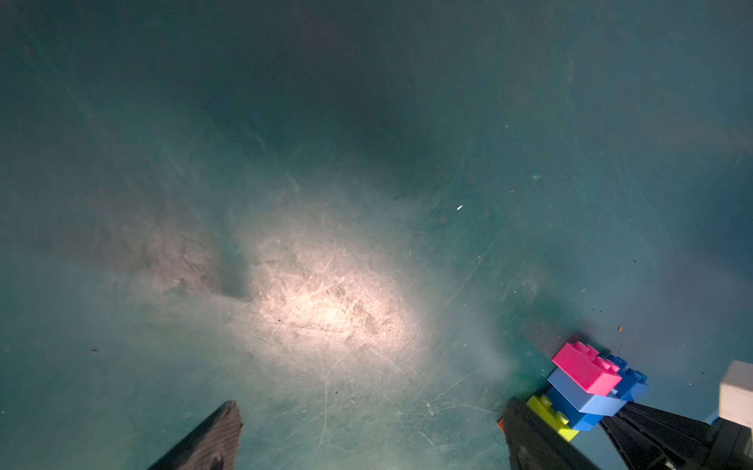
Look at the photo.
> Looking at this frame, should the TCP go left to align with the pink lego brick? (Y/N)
N
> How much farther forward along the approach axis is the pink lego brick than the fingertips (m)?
0.080m
